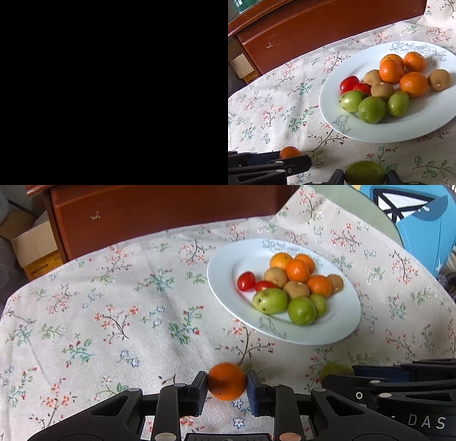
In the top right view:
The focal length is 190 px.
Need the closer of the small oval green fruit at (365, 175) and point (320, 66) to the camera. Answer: The small oval green fruit at (365, 175)
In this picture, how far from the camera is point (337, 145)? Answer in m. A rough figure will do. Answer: Roughly 0.22 meters
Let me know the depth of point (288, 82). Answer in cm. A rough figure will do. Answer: Roughly 39 centimeters
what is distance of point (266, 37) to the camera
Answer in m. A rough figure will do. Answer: Roughly 0.39 meters
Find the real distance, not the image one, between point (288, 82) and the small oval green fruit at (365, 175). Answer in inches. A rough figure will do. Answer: Roughly 12 inches
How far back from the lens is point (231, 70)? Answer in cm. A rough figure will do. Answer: Roughly 57 centimeters
